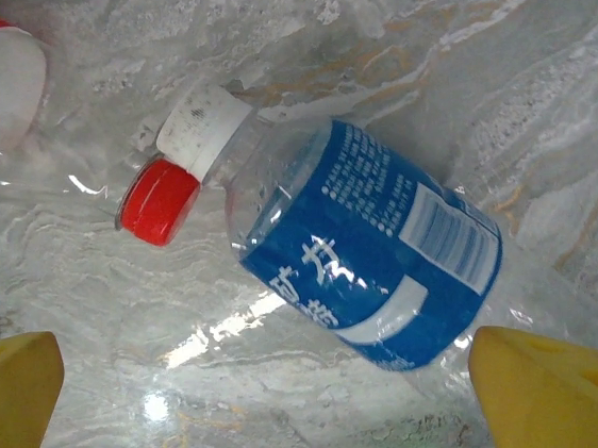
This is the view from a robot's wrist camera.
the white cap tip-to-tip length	2.9 cm
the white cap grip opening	2.0 cm
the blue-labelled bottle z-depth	11.8 cm
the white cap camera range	13.0 cm
